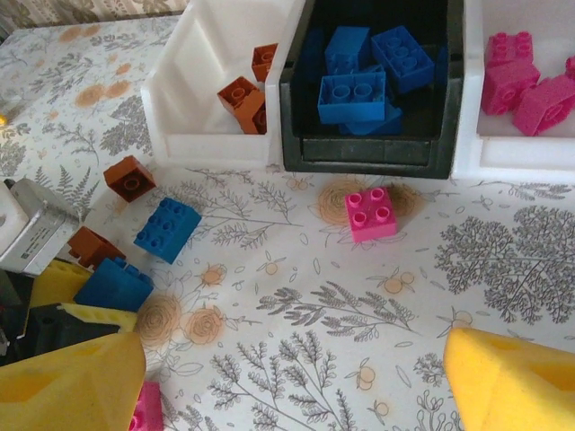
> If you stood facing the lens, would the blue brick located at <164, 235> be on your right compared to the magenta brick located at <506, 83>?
yes
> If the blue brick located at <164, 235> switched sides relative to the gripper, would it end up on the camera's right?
yes
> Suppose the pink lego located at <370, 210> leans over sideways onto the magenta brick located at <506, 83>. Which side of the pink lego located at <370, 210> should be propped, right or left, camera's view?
right
